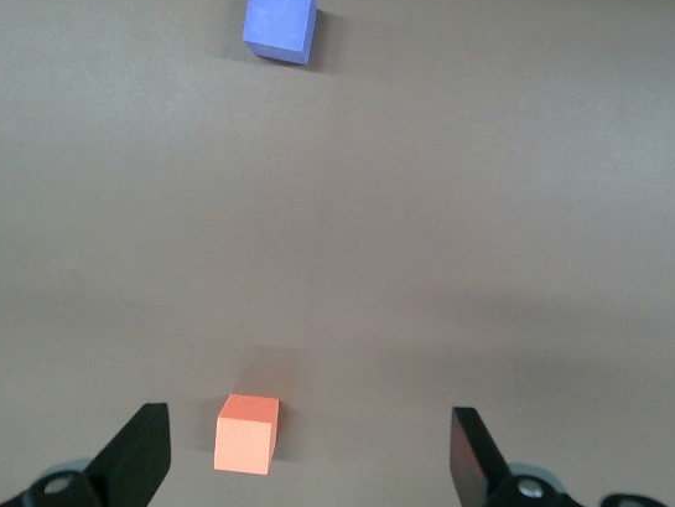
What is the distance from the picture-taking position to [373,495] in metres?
0.606

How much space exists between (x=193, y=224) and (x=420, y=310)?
0.915ft

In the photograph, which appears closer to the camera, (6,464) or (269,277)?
(269,277)

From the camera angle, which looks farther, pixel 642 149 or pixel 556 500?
pixel 642 149

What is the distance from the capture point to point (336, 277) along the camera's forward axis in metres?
0.556

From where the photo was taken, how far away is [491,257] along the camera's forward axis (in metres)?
0.548

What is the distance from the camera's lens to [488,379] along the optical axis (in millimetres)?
575

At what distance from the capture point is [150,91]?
1.713 ft

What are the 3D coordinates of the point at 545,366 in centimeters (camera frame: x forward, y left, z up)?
(57.0, -24.9, -13.5)

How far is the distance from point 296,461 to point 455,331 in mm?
254

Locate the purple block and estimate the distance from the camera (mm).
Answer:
[279,20], 454 mm

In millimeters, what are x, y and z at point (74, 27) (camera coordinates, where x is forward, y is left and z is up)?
(511, 283, 244)

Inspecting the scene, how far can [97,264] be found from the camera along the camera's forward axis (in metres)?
0.558

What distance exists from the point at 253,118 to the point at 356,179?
131mm

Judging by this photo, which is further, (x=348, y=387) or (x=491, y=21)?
(x=348, y=387)

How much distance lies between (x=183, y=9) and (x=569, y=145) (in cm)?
44.6

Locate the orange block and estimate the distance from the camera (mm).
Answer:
(247, 434), 534 mm

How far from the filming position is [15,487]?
0.613 metres

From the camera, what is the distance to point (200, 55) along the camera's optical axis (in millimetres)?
514
